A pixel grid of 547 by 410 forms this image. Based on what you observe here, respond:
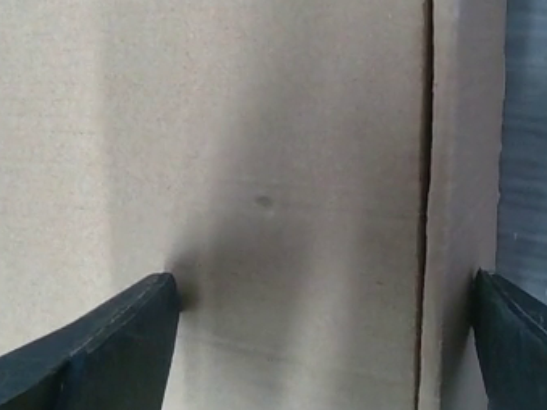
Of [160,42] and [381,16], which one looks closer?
[381,16]

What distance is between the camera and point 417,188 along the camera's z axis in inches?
4.84

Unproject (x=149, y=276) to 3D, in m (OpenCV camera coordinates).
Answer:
(-0.028, 0.016, 0.145)

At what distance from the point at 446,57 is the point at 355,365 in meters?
0.068

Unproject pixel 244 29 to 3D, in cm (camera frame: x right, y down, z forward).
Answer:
(-0.6, -3.6, 13.2)

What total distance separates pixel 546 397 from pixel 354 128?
61 mm

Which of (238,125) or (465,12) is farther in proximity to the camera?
(238,125)

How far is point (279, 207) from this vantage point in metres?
0.138

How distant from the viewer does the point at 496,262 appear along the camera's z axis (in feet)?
0.572

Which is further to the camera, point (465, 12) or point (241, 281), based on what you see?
point (241, 281)

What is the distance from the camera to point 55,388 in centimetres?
8.9

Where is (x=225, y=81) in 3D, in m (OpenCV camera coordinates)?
(-0.010, -0.026, 0.137)

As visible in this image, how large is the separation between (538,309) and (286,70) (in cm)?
6.7

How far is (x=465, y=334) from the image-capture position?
14.2 cm

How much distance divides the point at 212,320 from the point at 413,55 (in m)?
0.078

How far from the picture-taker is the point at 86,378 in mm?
98

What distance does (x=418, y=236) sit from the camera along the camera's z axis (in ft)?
0.411

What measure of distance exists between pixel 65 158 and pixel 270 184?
0.189 ft

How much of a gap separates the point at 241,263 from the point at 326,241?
0.074ft

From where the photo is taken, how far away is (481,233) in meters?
0.148

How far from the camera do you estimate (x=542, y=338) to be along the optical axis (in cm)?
9.7
